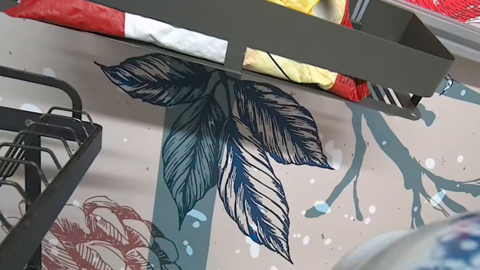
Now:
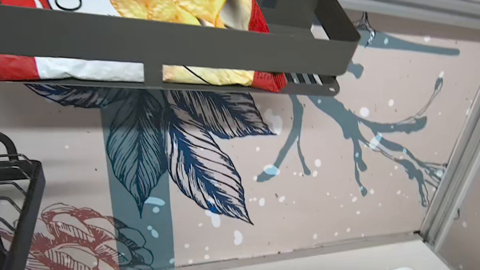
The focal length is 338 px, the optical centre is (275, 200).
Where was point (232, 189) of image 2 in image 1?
[277, 219]
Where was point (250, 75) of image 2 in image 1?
[332, 77]
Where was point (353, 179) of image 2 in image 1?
hidden
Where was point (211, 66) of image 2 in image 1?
[295, 59]
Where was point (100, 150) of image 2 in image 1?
[156, 149]
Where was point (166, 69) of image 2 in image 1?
[249, 53]
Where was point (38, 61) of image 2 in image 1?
[127, 18]
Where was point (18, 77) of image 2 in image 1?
[104, 30]
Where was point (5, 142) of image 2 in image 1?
[74, 97]
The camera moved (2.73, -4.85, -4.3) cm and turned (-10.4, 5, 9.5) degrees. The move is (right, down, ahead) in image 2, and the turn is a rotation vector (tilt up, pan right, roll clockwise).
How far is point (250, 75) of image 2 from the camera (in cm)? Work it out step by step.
Match in image 1: (332, 77)
Lens distortion: small, but non-square pixels can throw off triangulation
Depth ≈ 32.1 cm
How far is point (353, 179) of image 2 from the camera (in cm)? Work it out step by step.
Match in image 1: hidden, so can't triangulate
Depth ≈ 65.2 cm
